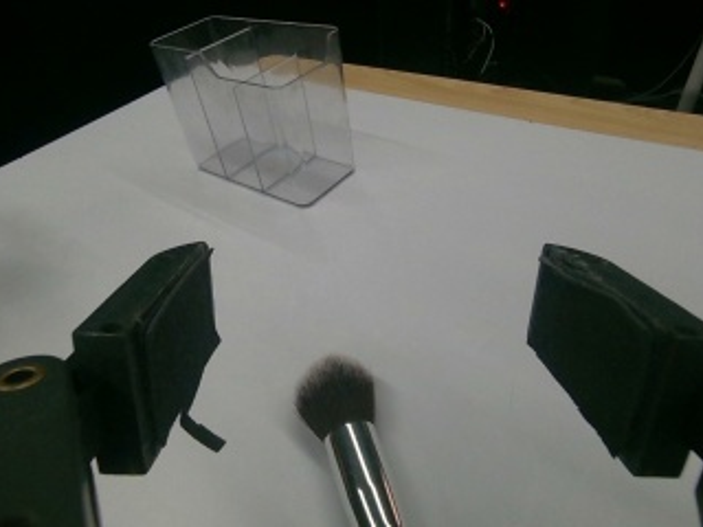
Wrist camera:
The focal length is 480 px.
Operator: From where this photo was taken, how far away is the organizer at x=253, y=104 in millimeters?
Robot: 289 mm.
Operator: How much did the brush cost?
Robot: Can't tell from the photo.
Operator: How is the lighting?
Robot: Dim, with a dark background.
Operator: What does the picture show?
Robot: A makeup-style brush lies on a white tabletop between two dark gripper jaws, with a clear divided plastic container behind it.
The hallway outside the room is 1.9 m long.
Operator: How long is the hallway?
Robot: The hallway is 1.9 m long.
